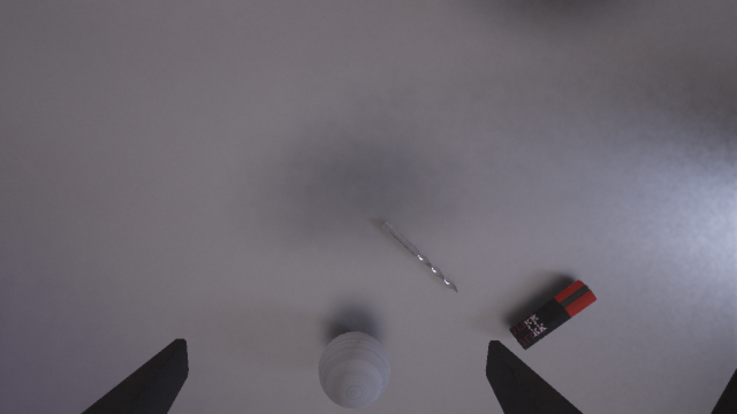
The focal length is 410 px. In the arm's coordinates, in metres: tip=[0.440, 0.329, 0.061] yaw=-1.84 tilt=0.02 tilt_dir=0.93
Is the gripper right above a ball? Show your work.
Ball: at (354, 370)
Spot straight below the gripper: (345, 266)
Error right in the image: about 0.006 m
Error up in the image: about -0.042 m
Image right, in the arm's axes = (cos(yaw), sin(yaw)) = (cos(-1.84), sin(-1.84)) = (-0.266, -0.964)
Image up, in the arm's axes = (-sin(yaw), cos(yaw)) = (0.964, -0.266)
Move = error right * image right + error up * image up = 0.006 * (-0.266, -0.964) + (-0.042) * (0.964, -0.266) = (-0.042, 0.005) m
New position = tip + move = (0.440, 0.329) + (-0.042, 0.005) = (0.398, 0.334) m
Length of the move = sqrt((-0.042)^2 + 0.005^2) = 0.042 m
Lined up (within 0.02 m)? 0.042 >= 0.02, so no
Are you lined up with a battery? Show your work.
Battery: at (553, 314)
Spot straight below the gripper: (345, 266)
Error right in the image: about 0.119 m
Error up in the image: about -0.021 m
Image right, in the arm's axes = (cos(yaw), sin(yaw)) = (cos(-1.84), sin(-1.84)) = (-0.266, -0.964)
Image up, in the arm's axes = (-sin(yaw), cos(yaw)) = (0.964, -0.266)
Move = error right * image right + error up * image up = 0.119 * (-0.266, -0.964) + (-0.021) * (0.964, -0.266) = (-0.052, -0.109) m
New position = tip + move = (0.440, 0.329) + (-0.052, -0.109) = (0.388, 0.220) m
Length of the move = sqrt((-0.052)^2 + (-0.109)^2) = 0.121 m
Lined up (within 0.02 m)? 0.121 >= 0.02, so no
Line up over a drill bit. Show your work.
Drill bit: at (417, 253)
Spot straight below the gripper: (345, 266)
Error right in the image: about 0.041 m
Error up in the image: about 0.010 m
Image right, in the arm's axes = (cos(yaw), sin(yaw)) = (cos(-1.84), sin(-1.84)) = (-0.266, -0.964)
Image up, in the arm's axes = (-sin(yaw), cos(yaw)) = (0.964, -0.266)
Move = error right * image right + error up * image up = 0.041 * (-0.266, -0.964) + 0.010 * (0.964, -0.266) = (-0.001, -0.042) m
New position = tip + move = (0.440, 0.329) + (-0.001, -0.042) = (0.439, 0.287) m
Length of the move = sqrt((-0.001)^2 + (-0.042)^2) = 0.042 m
Lined up to begin with (within 0.02 m)? 0.042 >= 0.02, so no
